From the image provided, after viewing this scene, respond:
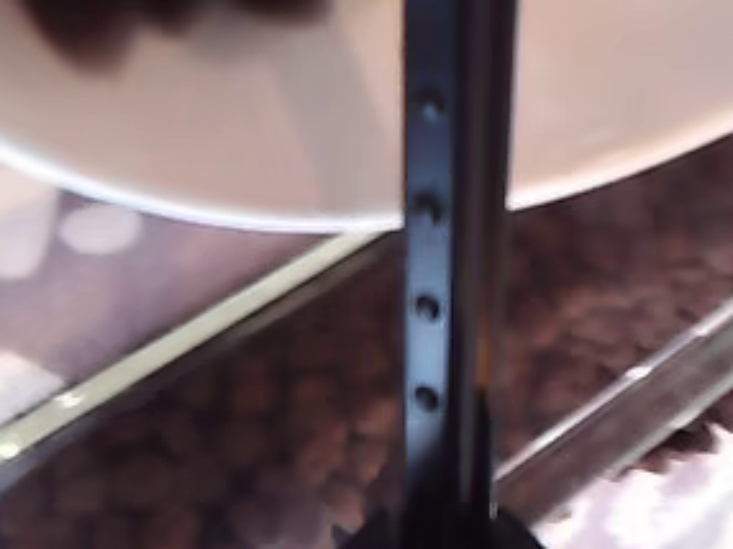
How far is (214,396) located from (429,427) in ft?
0.253

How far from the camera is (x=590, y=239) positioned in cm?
19.7

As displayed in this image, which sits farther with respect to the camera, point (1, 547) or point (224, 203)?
point (1, 547)

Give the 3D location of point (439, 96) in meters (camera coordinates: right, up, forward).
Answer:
(0.006, 0.015, 0.097)

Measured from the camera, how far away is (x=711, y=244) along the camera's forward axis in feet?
0.636

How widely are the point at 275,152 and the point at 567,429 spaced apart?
0.082m

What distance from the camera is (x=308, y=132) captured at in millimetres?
104

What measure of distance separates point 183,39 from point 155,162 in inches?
0.40

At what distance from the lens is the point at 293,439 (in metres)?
0.175

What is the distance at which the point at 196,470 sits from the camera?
6.79 inches

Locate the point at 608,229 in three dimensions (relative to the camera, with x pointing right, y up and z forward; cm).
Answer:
(4.2, 0.8, 19.8)

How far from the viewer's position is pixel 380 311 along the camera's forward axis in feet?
0.623

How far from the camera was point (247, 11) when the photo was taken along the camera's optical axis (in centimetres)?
9.9

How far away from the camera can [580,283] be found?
190 millimetres

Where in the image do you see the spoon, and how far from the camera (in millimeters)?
(447, 193), 100 millimeters

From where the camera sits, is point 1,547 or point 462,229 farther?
point 1,547

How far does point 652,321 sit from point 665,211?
0.027m

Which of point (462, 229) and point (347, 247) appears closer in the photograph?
point (462, 229)
